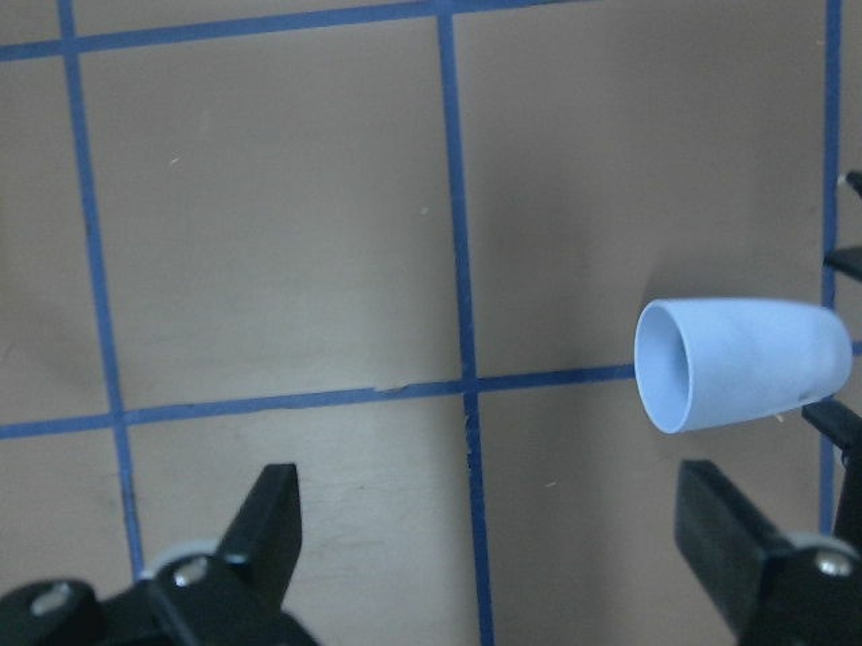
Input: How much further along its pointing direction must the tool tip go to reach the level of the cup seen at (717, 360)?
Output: Close to 192 mm.
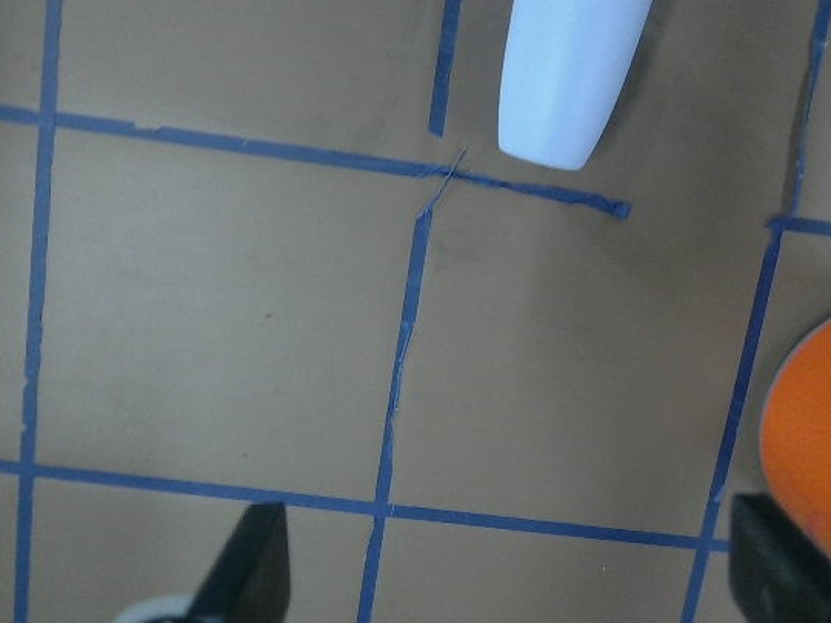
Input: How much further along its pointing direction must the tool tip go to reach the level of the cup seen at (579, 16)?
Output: Close to 245 mm.
